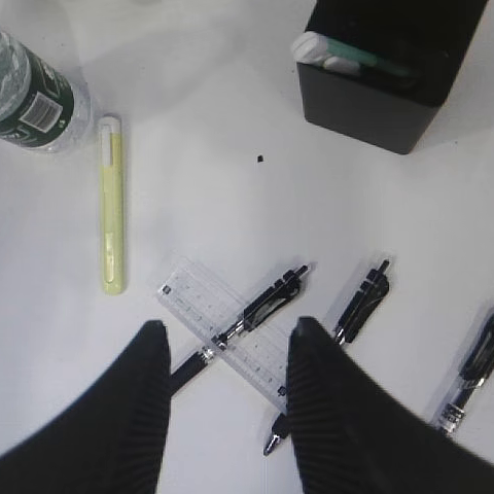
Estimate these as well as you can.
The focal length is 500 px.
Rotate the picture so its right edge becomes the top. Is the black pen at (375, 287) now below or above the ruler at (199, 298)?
above
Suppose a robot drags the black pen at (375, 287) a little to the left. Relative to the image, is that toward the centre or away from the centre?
toward the centre
